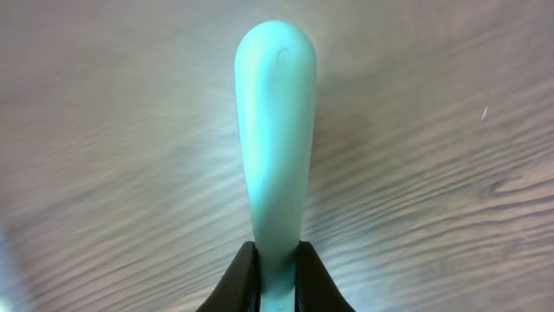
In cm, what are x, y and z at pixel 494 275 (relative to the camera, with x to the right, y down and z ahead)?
(16.8, 9.2, 21.3)

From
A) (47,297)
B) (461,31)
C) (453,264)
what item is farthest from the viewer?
(47,297)

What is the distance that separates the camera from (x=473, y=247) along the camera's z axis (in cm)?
21.0

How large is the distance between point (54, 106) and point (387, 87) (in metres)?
0.24

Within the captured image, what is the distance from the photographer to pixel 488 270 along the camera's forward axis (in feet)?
0.70

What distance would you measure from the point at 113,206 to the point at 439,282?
263 mm

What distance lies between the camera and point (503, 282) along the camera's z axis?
21.3cm

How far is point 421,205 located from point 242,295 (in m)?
0.19

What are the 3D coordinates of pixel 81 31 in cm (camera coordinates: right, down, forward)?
(-13.8, -8.8, 19.9)

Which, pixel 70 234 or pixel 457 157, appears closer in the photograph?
pixel 457 157

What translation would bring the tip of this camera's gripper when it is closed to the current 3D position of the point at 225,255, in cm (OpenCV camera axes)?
(-3.9, 4.5, 13.0)

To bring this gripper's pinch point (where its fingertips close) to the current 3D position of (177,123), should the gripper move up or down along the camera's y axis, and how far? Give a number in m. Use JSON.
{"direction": "up", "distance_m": 0.058}

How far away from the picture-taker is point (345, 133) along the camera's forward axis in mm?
200

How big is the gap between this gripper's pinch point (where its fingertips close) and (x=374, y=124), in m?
0.14

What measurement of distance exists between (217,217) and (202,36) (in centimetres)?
13.3

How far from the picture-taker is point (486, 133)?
0.19 meters

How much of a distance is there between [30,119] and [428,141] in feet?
0.98

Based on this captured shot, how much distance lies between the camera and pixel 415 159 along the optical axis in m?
0.20

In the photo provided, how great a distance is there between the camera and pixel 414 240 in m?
0.21

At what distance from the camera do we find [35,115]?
0.21m

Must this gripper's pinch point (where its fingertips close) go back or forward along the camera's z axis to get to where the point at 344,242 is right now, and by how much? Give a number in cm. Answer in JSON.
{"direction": "forward", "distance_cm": 12.1}

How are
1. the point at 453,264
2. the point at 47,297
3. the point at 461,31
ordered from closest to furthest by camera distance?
the point at 461,31, the point at 453,264, the point at 47,297

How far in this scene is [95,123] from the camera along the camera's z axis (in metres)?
0.21

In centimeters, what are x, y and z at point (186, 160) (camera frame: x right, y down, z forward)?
(-6.6, 0.4, 21.2)

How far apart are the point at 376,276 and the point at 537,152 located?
0.471ft

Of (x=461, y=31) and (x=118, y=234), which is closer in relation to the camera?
(x=461, y=31)

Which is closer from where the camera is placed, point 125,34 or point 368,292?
point 125,34
